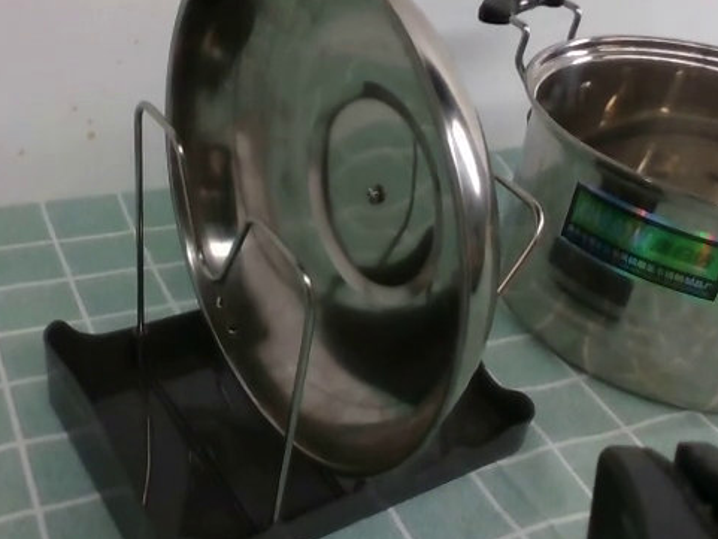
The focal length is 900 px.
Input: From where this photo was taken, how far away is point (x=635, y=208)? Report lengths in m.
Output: ~0.471 m.
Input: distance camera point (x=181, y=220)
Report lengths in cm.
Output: ~47.5 cm.
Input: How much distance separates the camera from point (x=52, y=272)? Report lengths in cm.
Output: ~54.7 cm.
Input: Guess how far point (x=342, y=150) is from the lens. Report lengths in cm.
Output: ~40.8 cm.
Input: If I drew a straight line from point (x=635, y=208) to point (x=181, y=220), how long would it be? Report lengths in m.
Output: ~0.235 m.
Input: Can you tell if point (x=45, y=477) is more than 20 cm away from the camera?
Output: Yes.
